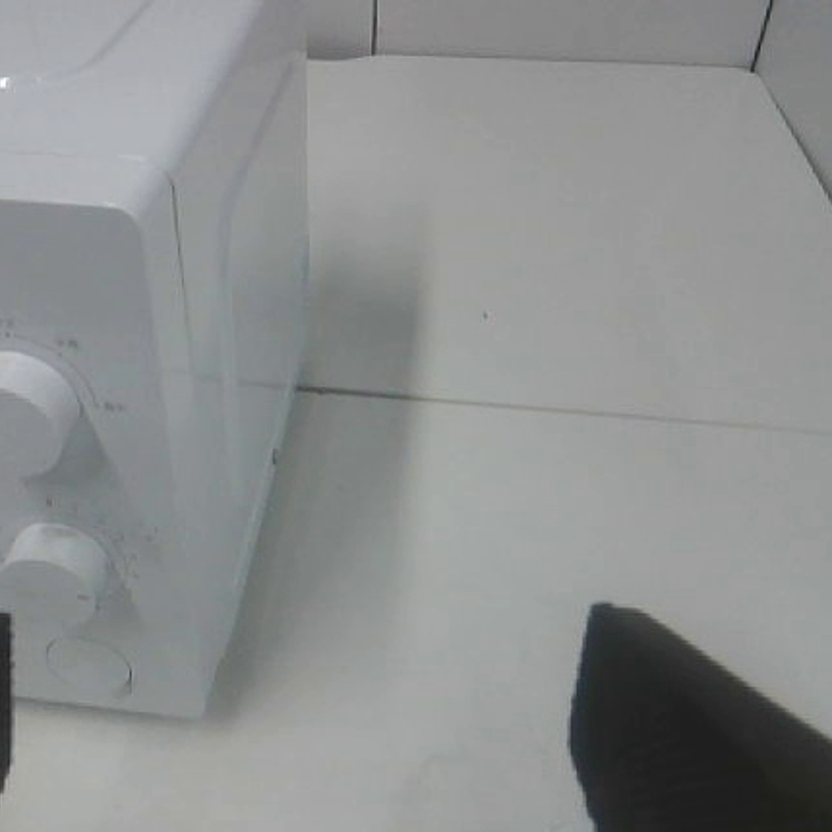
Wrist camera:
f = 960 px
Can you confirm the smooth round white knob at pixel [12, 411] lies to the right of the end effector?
no

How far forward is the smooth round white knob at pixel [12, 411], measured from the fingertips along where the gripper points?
Close to 17.7 centimeters.

